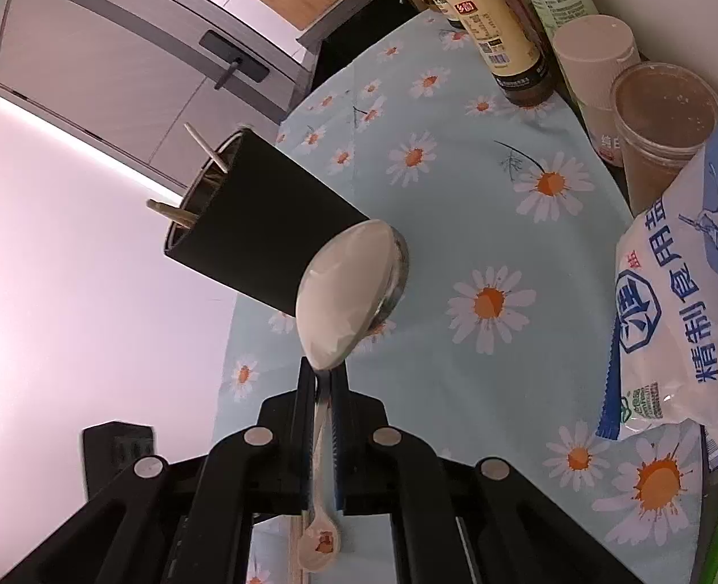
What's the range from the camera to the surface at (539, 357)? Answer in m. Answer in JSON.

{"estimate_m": 0.186}

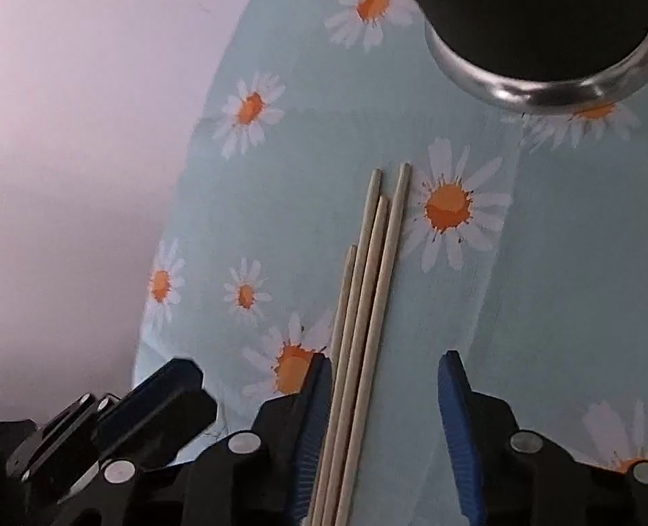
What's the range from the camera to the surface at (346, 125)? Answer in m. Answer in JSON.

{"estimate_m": 0.201}

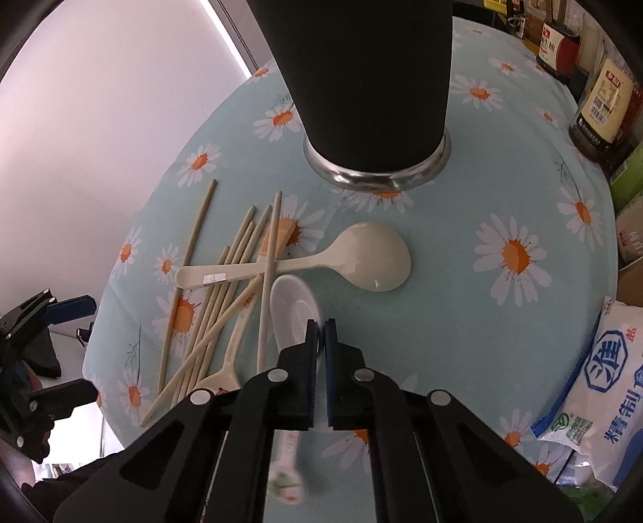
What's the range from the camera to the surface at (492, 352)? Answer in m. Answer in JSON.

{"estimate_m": 0.109}

